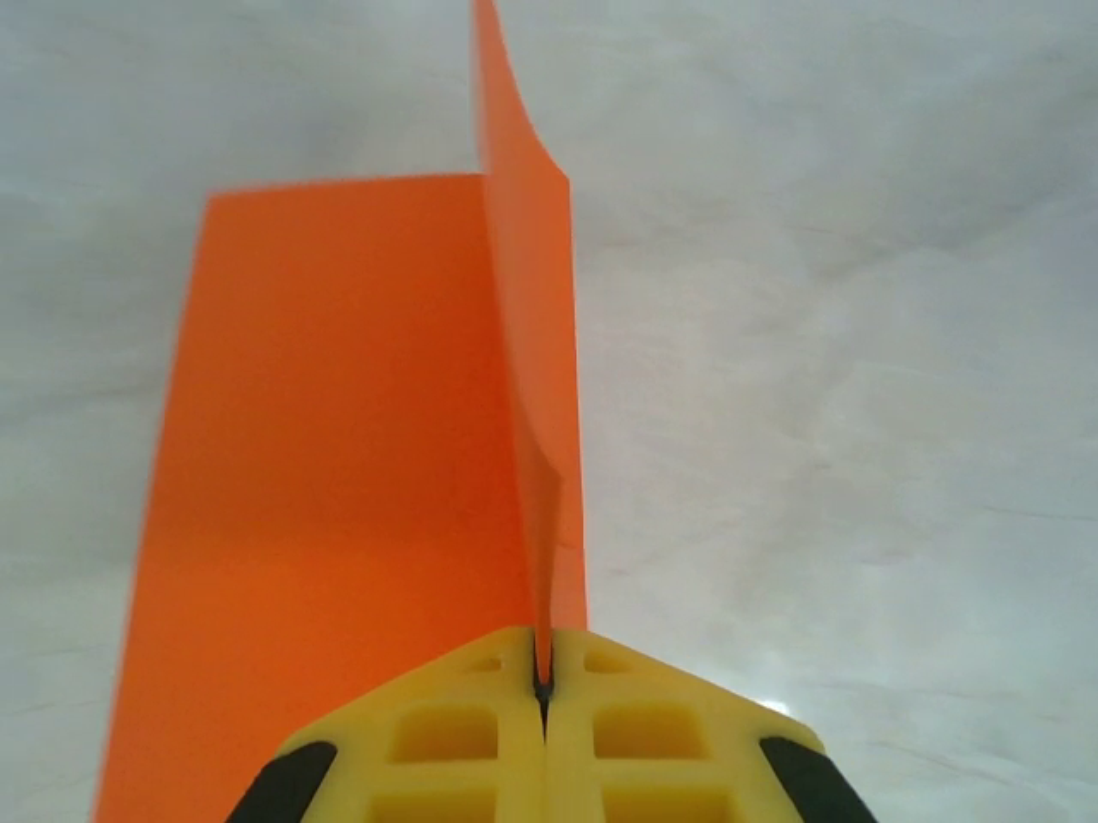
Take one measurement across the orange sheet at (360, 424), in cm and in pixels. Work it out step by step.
Actual span ≈ 14.8 cm
Edges: (171, 393), (577, 460)
Span in pixels = √((577 − 171)² + (460 − 393)²) = 411 px
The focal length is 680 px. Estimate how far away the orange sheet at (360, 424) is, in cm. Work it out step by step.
Distance = focal length × actual span ÷ span in pixels = 680 × 14.8 ÷ 411 = 24.5 cm
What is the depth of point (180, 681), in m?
0.219
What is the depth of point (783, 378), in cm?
28.1
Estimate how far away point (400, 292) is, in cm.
24.9
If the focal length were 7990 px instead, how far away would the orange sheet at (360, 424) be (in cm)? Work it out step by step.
Distance = focal length × actual span ÷ span in pixels = 7990 × 14.8 ÷ 411 = 287.7 cm
